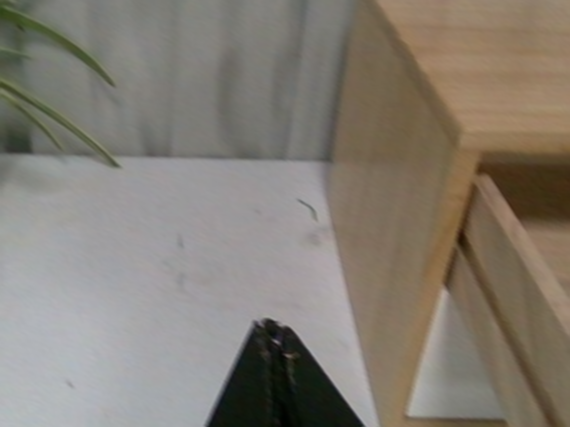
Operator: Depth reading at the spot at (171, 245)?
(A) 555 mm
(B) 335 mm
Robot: (A) 555 mm
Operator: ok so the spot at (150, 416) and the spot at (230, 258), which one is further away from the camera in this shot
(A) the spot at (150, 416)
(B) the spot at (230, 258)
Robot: (B) the spot at (230, 258)
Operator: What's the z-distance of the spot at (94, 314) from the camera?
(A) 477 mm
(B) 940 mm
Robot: (A) 477 mm
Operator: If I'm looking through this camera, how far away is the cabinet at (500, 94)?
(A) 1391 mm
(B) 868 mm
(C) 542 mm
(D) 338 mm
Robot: (D) 338 mm
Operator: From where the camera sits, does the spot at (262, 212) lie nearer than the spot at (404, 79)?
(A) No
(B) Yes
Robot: (A) No
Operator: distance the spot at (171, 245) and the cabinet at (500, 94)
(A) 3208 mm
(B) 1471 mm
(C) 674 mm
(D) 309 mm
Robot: (D) 309 mm
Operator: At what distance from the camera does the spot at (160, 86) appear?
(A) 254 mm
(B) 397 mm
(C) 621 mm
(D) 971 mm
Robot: (C) 621 mm
